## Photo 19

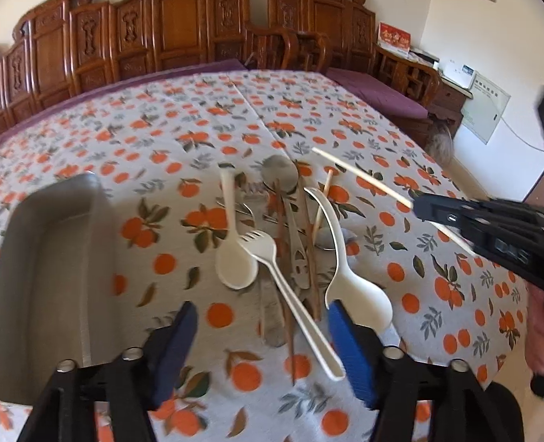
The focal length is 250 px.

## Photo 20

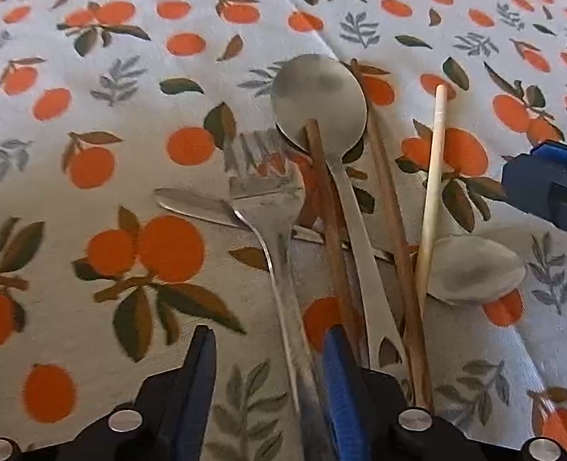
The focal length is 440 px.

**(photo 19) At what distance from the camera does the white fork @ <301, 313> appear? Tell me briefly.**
Around 17.0 centimeters.

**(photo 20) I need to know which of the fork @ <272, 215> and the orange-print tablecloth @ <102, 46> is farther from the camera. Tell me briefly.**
The orange-print tablecloth.

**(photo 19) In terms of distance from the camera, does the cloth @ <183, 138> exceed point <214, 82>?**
no

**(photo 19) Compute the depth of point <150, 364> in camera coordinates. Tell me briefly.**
Roughly 6.3 centimeters from the viewpoint.

